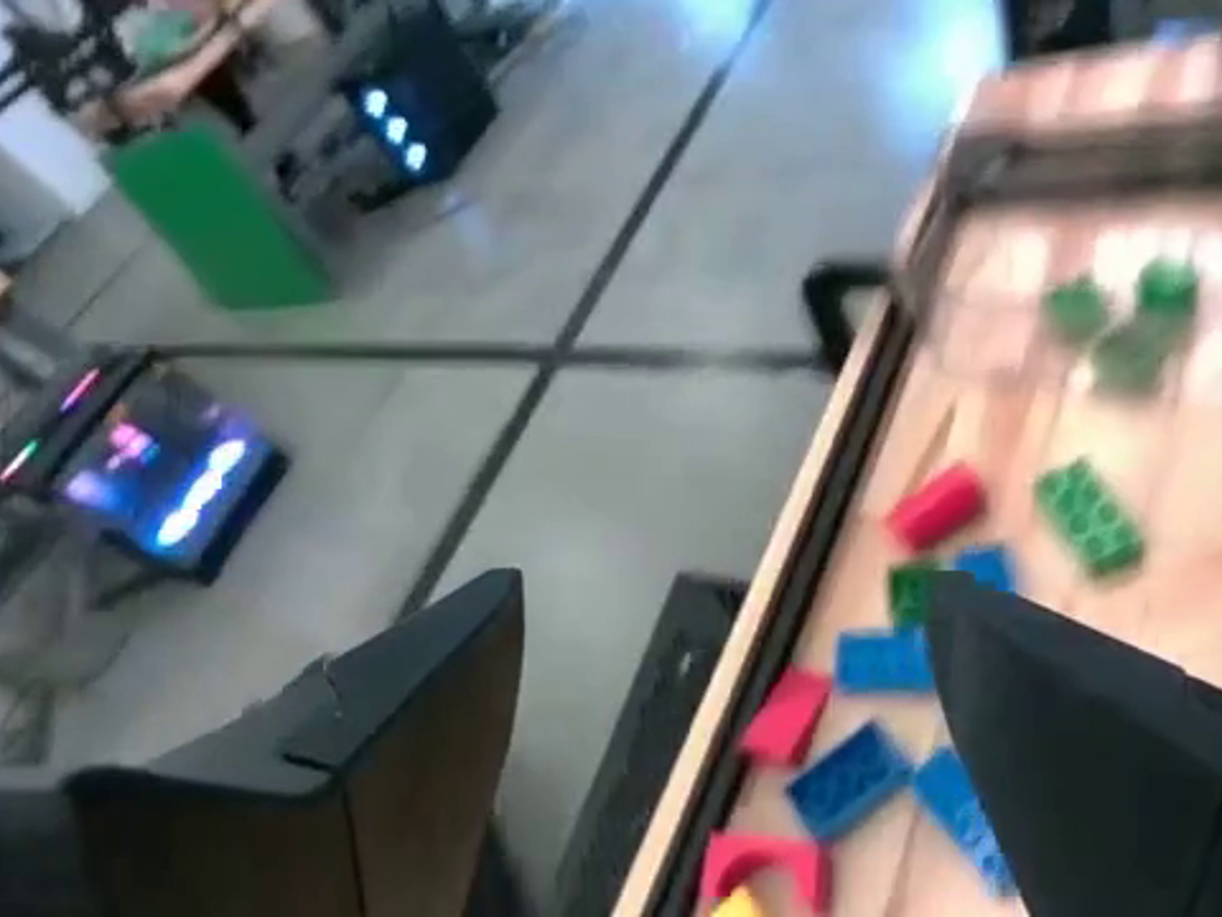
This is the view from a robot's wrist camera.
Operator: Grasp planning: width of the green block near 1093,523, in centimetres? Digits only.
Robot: 3.5
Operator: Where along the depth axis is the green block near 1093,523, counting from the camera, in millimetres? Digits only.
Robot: 453
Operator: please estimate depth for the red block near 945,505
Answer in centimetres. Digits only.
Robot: 49.4
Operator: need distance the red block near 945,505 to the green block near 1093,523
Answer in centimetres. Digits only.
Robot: 8.0
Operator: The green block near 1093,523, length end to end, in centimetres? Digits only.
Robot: 6.7
